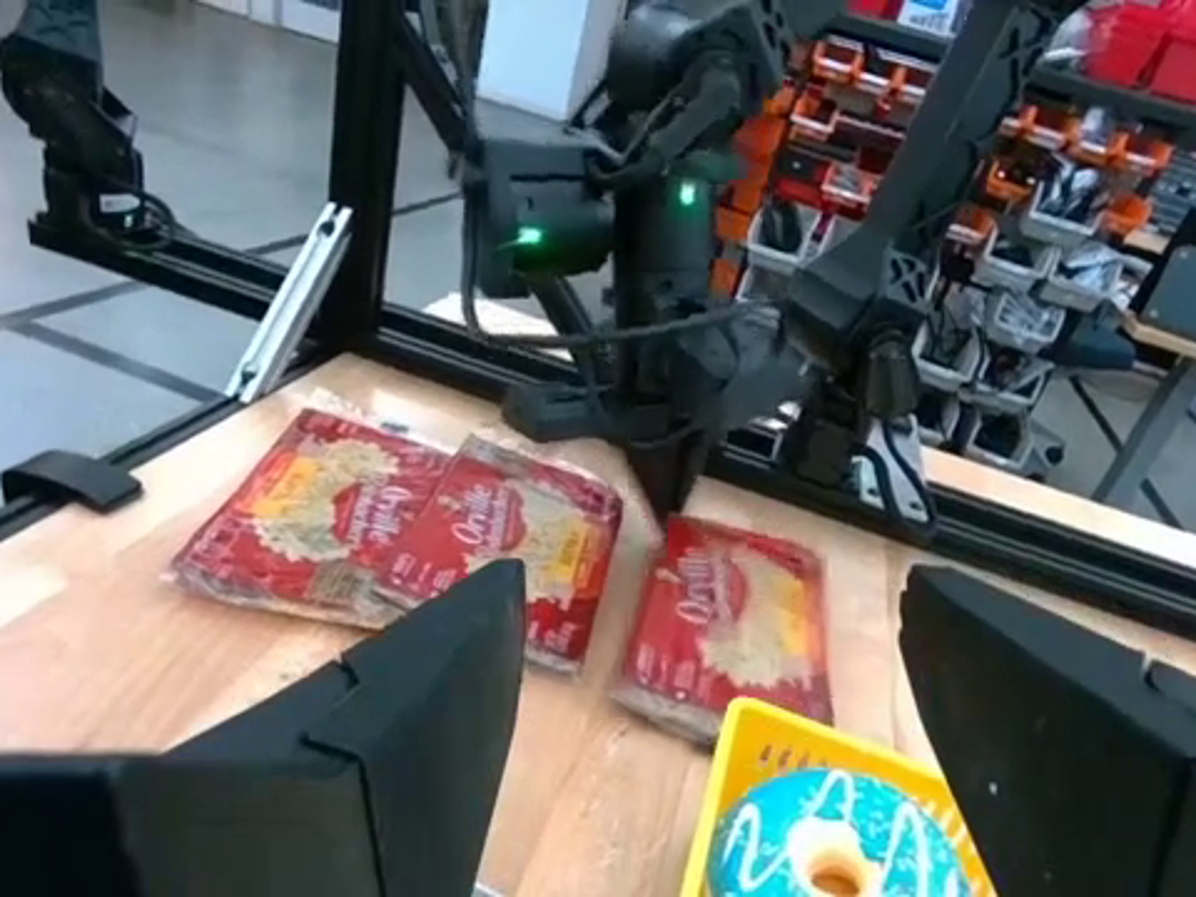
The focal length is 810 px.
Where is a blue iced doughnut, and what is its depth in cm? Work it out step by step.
Pixel: (823, 835)
Endpoints: (716, 833), (943, 833)
Apparent span = 943 - 716 = 227 px
Actual span: about 7.3 cm
Depth = focal length * actual span / apparent span = 810 * 7.3 / 227 = 26.0 cm
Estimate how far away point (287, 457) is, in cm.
44.1
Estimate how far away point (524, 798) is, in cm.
30.9
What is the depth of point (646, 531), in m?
0.49
